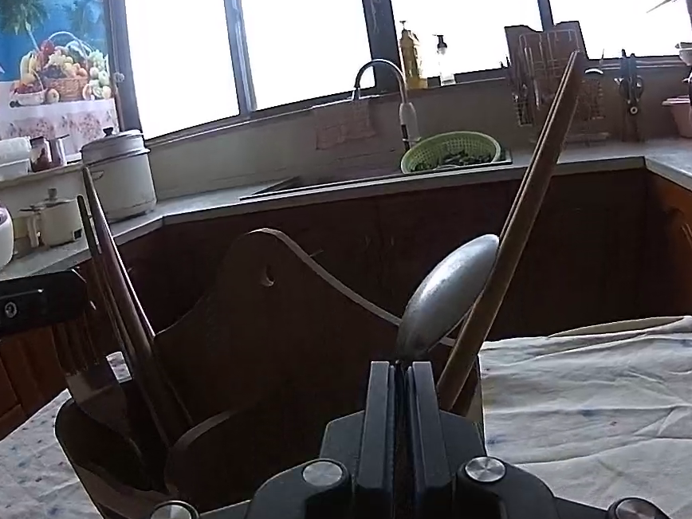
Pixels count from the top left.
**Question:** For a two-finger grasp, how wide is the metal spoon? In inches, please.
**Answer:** 0.6

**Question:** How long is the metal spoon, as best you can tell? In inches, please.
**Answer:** 1.6

